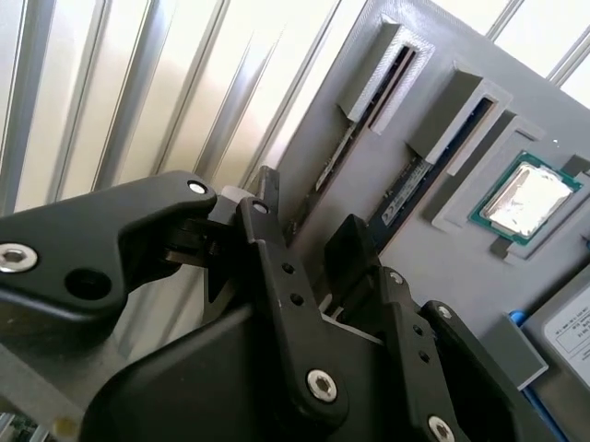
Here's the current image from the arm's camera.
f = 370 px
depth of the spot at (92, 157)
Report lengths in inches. 6.5 in.
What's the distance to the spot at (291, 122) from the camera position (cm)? 16.0 cm.
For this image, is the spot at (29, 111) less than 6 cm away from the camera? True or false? False.
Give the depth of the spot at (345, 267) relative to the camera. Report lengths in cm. 14.6 cm.
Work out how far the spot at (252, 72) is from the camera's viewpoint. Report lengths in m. 0.150 m.
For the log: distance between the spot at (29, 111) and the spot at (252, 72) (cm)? 9.8 cm.
